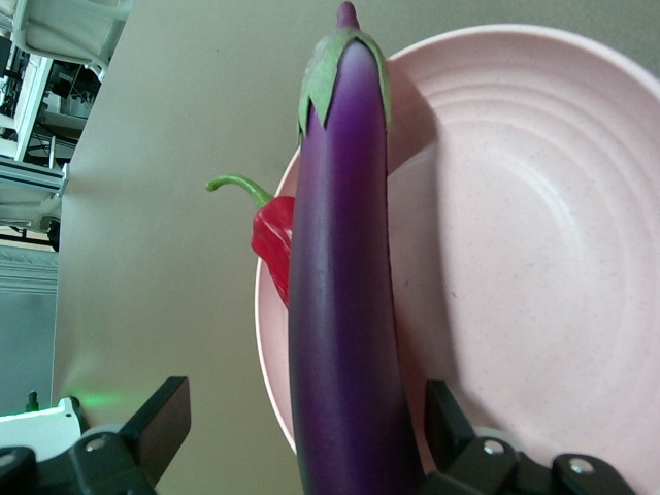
real distance the spot at pixel (x=474, y=454) to the spot at pixel (x=306, y=201) (centimetres) ... 9.4
real distance the spot at pixel (x=554, y=444) to the spot at pixel (x=314, y=23) (centimetres) ... 28.0
real distance the spot at pixel (x=230, y=55) to the spot at pixel (x=201, y=299) (centimetres) ... 22.3
farther-by the spot at pixel (x=314, y=23) vs the spot at pixel (x=474, y=454) (centimetres) ... 17.3
the spot at pixel (x=230, y=55) or the spot at pixel (x=554, y=444) in front ... spot at pixel (x=554, y=444)
